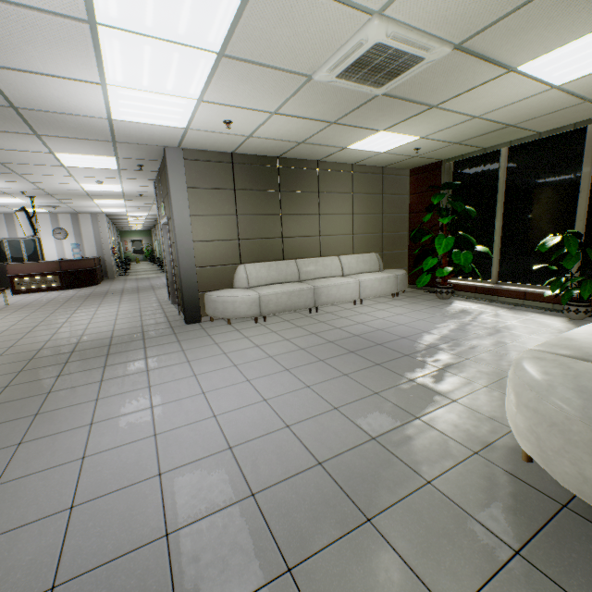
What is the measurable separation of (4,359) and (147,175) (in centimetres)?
492

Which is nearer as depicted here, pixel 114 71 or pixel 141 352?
pixel 114 71

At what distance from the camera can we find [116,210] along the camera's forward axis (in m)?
13.8

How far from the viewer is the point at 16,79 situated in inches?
118

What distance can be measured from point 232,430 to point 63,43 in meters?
3.59

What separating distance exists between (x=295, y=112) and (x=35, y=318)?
7.56m

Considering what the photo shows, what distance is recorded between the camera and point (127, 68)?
2920mm

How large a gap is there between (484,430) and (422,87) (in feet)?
12.5

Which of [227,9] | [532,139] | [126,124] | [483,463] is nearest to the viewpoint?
[483,463]

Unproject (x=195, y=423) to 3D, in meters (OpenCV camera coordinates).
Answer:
(-0.89, 1.13, 2.63)

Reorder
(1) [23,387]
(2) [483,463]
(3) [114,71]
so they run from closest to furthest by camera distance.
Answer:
1. (2) [483,463]
2. (3) [114,71]
3. (1) [23,387]

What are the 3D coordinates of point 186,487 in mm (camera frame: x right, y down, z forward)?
(-717, 1256, 1938)

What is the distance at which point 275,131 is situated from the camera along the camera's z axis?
15.8 feet

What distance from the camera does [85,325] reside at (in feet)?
20.5

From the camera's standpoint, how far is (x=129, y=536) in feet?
5.36

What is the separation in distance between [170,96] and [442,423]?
4491 millimetres

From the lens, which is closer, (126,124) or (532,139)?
(126,124)

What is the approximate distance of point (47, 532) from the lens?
168cm

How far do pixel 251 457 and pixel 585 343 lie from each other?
2778 millimetres

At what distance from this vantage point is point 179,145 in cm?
529

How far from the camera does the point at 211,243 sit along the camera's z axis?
589 cm

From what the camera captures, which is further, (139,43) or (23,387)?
(23,387)

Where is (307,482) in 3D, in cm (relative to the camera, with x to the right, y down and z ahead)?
(8, 122, 193)
